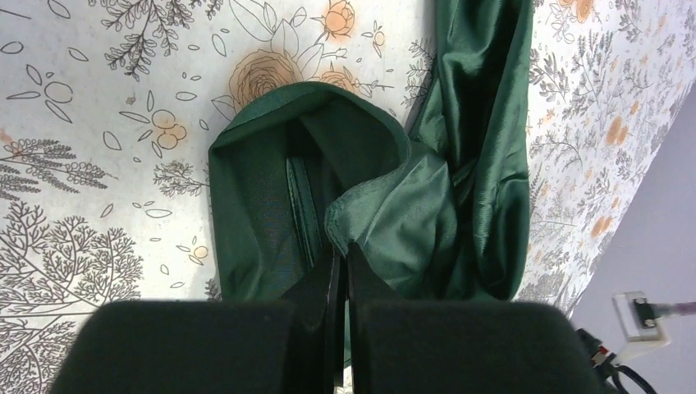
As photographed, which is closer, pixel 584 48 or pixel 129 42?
pixel 129 42

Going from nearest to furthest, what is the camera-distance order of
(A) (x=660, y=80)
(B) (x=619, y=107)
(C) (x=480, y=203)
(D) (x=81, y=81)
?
(D) (x=81, y=81) → (C) (x=480, y=203) → (B) (x=619, y=107) → (A) (x=660, y=80)

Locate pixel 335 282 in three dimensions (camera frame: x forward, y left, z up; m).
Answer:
(0.097, 0.004, -0.022)

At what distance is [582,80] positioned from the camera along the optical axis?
37.2cm

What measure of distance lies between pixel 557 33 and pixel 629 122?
28.3cm

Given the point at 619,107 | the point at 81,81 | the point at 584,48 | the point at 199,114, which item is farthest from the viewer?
the point at 619,107

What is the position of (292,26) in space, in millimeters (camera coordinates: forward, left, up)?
(176, 29, 87)

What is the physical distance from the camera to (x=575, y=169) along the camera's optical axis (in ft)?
1.45

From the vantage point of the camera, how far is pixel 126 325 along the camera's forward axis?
0.03 m

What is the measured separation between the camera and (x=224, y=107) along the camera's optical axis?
0.17 m

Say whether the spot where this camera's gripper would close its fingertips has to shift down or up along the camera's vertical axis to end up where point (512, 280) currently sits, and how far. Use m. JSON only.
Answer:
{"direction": "down", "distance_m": 0.043}

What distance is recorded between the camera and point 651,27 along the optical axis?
1.399ft

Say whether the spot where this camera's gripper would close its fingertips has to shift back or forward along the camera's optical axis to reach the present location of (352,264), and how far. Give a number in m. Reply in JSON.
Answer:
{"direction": "back", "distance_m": 0.038}

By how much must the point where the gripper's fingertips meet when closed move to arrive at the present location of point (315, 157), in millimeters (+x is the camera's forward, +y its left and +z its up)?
(48, 17, 43)

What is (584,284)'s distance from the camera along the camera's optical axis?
0.66 m

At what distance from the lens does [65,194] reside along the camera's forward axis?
0.14 meters

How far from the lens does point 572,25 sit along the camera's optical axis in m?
0.32

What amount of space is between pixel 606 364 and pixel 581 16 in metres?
0.31

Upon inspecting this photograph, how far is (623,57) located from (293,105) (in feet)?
1.44

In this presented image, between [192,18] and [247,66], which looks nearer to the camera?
[192,18]

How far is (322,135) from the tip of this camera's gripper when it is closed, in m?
0.07

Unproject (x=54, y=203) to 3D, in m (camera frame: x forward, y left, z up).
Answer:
(0.144, 0.122, -0.001)

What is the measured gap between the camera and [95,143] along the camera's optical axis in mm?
145

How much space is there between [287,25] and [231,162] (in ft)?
0.24

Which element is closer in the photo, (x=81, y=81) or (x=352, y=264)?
(x=352, y=264)

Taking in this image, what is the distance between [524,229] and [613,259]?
0.58 meters

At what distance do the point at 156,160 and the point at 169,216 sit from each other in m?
0.03
